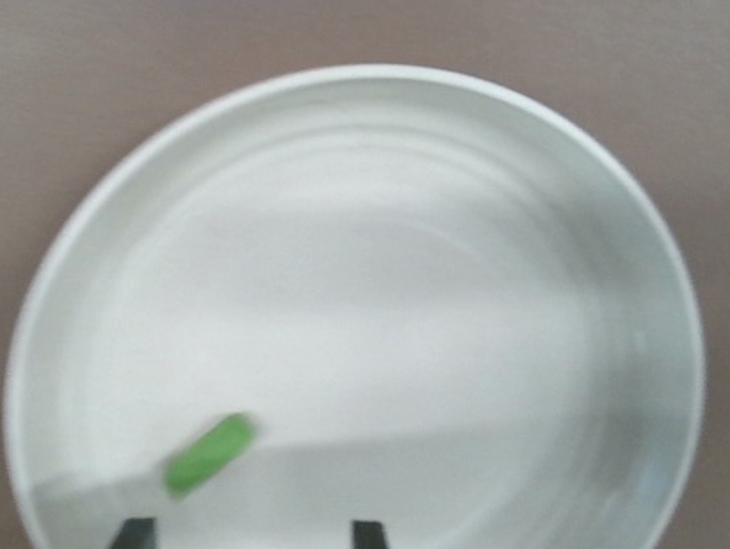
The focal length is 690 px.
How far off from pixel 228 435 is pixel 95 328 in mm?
52

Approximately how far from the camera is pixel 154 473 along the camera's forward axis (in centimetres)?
20.5

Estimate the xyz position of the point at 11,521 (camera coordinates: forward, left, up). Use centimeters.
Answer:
(20.5, 11.2, -7.8)

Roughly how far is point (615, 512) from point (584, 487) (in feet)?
0.038

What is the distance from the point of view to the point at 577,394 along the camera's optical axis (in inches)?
8.85

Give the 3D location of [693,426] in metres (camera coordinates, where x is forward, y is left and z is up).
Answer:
(0.212, -0.097, -0.046)

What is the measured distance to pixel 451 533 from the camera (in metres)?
0.230

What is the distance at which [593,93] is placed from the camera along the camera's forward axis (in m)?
0.215

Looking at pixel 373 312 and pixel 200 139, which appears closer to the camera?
pixel 200 139

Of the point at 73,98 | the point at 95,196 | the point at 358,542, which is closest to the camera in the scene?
the point at 358,542

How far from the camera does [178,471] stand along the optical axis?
0.671 feet

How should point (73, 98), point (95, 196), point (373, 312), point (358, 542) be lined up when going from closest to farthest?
point (358, 542) → point (95, 196) → point (73, 98) → point (373, 312)

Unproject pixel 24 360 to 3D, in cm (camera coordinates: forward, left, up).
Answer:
(17.0, 8.8, -2.2)

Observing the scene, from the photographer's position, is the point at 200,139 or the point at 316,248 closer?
the point at 200,139

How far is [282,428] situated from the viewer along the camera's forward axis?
0.212 m

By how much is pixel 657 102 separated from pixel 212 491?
181 mm

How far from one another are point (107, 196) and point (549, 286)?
13.2 cm

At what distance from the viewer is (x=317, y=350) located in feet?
0.687

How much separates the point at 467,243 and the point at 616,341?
0.183 feet

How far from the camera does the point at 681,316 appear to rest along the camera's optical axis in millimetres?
206

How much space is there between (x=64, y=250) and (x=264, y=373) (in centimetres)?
7.0

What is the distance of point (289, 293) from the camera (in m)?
0.204

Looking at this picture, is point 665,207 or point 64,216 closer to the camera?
point 64,216
